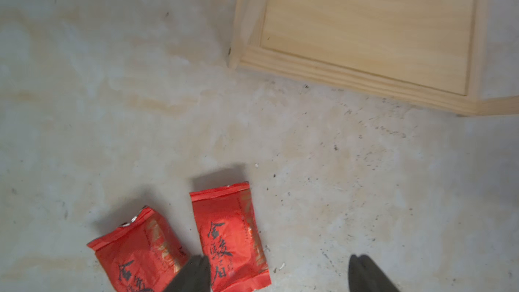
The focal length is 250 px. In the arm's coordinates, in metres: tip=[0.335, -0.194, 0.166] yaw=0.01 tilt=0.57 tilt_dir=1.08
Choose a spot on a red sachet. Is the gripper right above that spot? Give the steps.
Red sachet: at (224, 211)
Going straight down, the gripper lands at: (228, 183)
Offset right in the picture: about -0.004 m
Offset up in the picture: about -0.022 m
Picture right, in the arm's axes = (cos(yaw), sin(yaw)) = (cos(0.01), sin(0.01)) = (1.000, 0.010)
Picture up, in the arm's axes = (-sin(yaw), cos(yaw)) = (-0.010, 1.000)
Move = offset right * picture right + offset up * picture up = -0.004 * (1.000, 0.010) + (-0.022) * (-0.010, 1.000) = (-0.004, -0.022) m
Target = tip + move = (0.335, -0.194) + (-0.004, -0.022) = (0.331, -0.216) m
Distance to move = sqrt((-0.004)^2 + (-0.022)^2) = 0.022 m
Lined up (within 0.02 m)? 0.022 >= 0.02, so no
